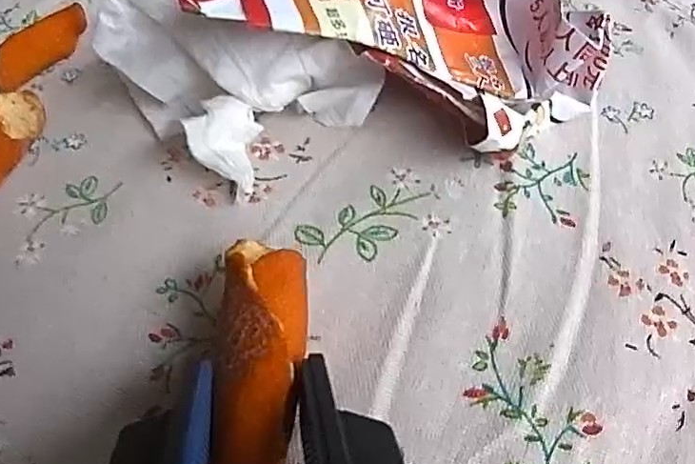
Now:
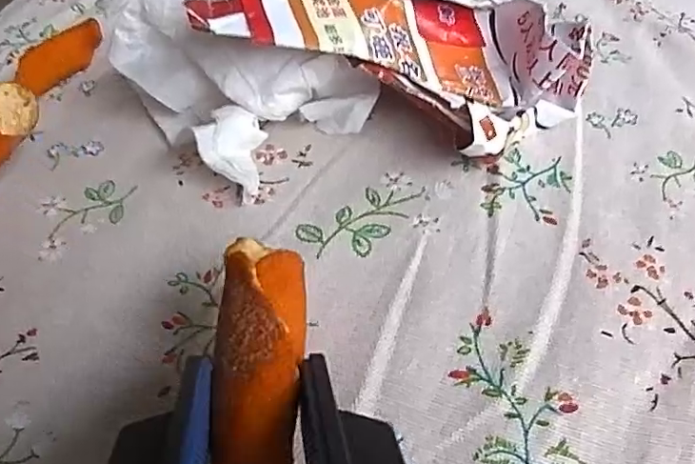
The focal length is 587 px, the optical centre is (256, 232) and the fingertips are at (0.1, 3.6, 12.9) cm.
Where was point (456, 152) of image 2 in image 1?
[467, 147]
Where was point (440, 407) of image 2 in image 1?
[454, 430]
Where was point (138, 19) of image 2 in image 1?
[124, 3]
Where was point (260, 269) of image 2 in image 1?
[256, 268]
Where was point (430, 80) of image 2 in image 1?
[439, 69]
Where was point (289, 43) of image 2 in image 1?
[288, 27]
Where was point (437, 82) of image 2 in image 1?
[446, 71]
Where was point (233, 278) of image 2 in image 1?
[231, 280]
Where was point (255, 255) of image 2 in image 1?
[253, 256]
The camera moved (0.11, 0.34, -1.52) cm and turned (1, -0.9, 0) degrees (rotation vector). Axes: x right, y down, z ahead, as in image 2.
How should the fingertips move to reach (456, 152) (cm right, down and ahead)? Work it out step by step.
Same point in image 1: (467, 147)
Lens distortion: small
Without the rotation = (467, 147) rotated by (-1, 0.9, 0) degrees = (477, 157)
Shift in x = 477 - 456 = 21 px
Pixels from centre = 477 - 256 = 221 px
Depth = (focal length * move right - pixels from centre * move ahead) / shift = (587 * 0.11 - 221 * (-1.52)) / 21 = (64.57 - (-335.92)) / 21 = 400.49 / 21 = 19.1 cm
Right of the camera: about 6.8 cm
Down from the camera: about -2.8 cm
Offset = (right, down, depth) - fingertips = (6.8, -2.8, 19.1) - (0.1, 3.6, 12.9) = (6.7, -6.4, 6.2) cm
If I closed now, would that point be between the fingertips? no
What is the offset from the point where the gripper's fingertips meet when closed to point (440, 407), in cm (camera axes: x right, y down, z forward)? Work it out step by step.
Same point in image 1: (454, 430)
Lens distortion: too large to triangulate
Estimated depth: about 13.4 cm
Right of the camera: about 4.5 cm
Down from the camera: about 4.3 cm
Offset = (right, down, depth) - fingertips = (4.5, 4.3, 13.4) - (0.1, 3.6, 12.9) = (4.4, 0.7, 0.5) cm
If I closed now, would that point be between the fingertips? maybe
